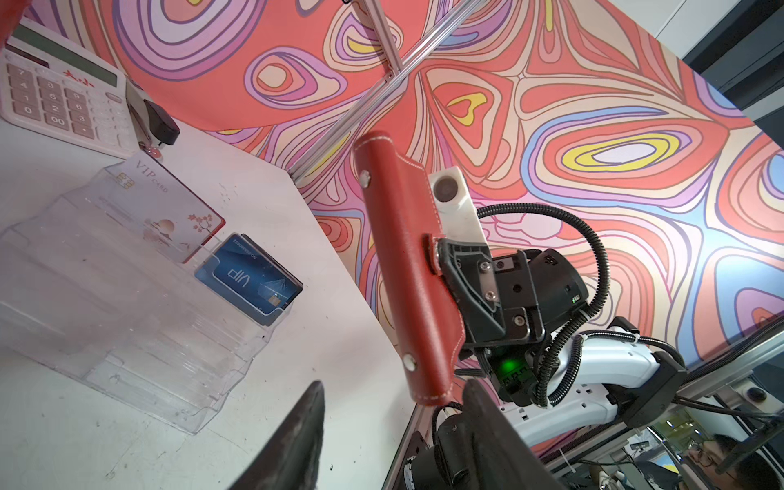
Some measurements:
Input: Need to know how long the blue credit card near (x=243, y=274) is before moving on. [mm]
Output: 87 millimeters
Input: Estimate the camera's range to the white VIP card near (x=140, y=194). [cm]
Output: 24.6 centimeters
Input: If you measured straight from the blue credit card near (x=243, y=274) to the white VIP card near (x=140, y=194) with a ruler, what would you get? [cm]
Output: 10.9 centimeters
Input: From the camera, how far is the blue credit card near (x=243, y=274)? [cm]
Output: 28.6 centimeters
